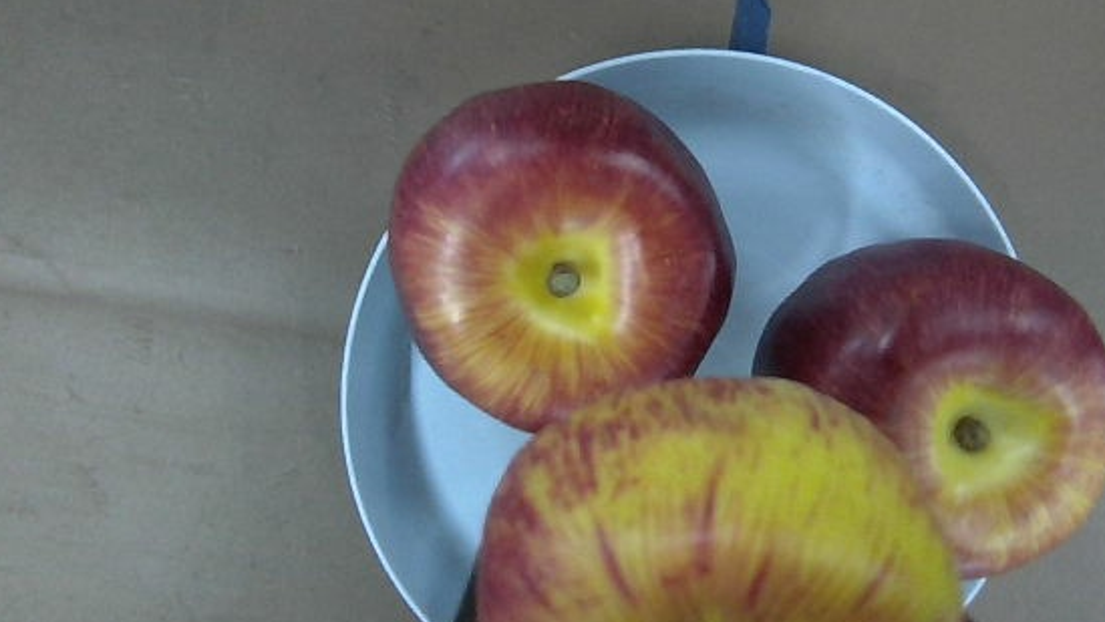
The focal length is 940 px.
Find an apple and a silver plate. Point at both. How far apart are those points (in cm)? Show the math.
Apple: pixel (715, 552), depth ≈ 11.7 cm
Silver plate: pixel (818, 170), depth ≈ 25.2 cm
Offset in the image plane ≈ 7.2 cm
Depth offset = 25.2 − 11.7 = 13.5 cm
Straight-line distance = √(offset in the image plane² + depth offset²) = √(7.2² + 13.5²) = 15.3 cm
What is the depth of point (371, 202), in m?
0.258
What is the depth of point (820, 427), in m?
0.128
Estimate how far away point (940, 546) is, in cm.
12.6
